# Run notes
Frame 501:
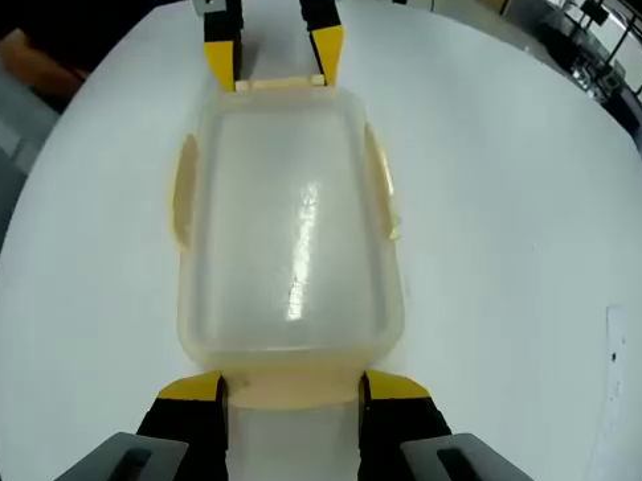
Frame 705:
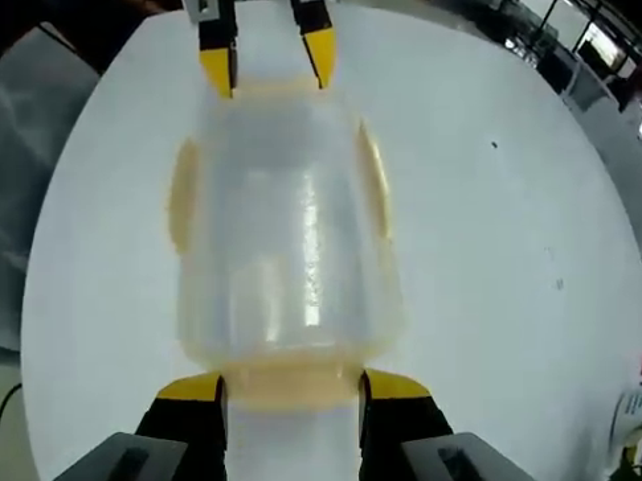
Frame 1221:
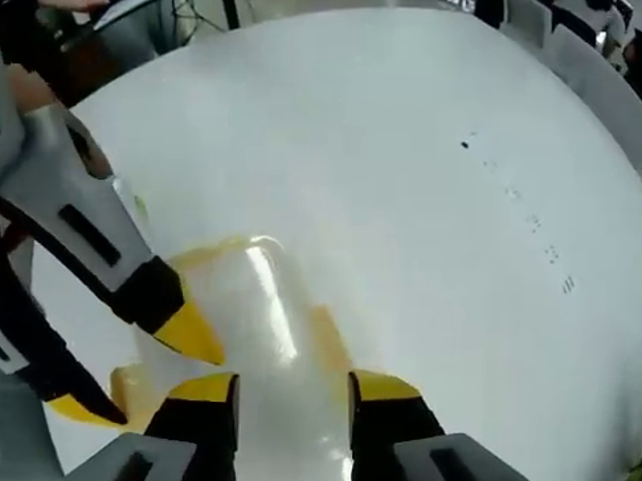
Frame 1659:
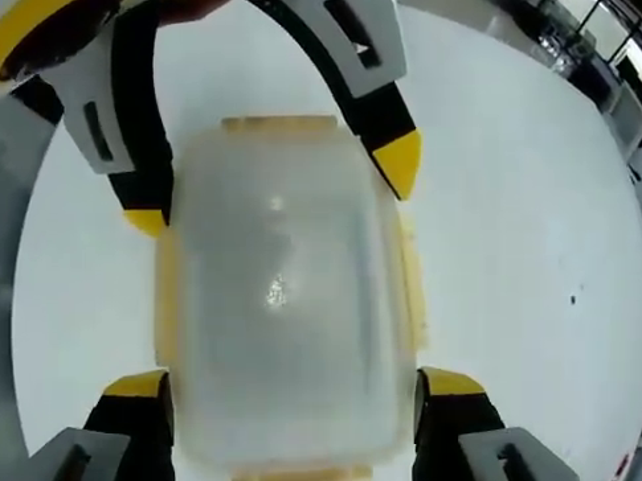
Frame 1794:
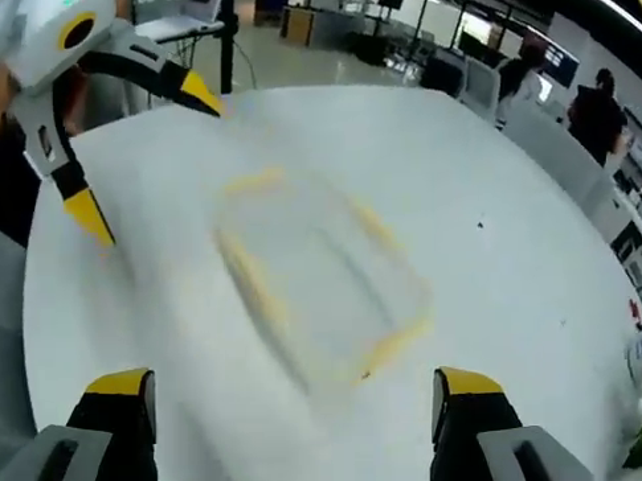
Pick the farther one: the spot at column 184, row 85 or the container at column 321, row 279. The container at column 321, row 279.
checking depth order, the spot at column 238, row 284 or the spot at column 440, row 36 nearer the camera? The spot at column 238, row 284.
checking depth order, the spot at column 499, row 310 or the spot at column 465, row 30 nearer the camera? The spot at column 499, row 310.
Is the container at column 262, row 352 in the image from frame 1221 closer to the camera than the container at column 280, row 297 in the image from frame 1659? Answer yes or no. No.
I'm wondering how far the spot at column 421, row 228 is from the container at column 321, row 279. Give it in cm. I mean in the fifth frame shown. 16cm.
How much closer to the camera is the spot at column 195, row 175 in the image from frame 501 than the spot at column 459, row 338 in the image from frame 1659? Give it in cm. 4cm.
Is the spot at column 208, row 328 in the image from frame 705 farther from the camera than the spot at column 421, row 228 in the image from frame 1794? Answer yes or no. No.
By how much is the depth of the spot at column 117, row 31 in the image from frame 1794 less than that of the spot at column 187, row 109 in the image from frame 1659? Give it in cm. 9cm.
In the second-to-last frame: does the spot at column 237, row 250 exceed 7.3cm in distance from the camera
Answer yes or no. Yes.
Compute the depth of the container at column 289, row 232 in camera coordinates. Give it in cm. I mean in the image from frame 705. 20cm.
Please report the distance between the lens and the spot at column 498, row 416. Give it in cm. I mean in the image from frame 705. 18cm.
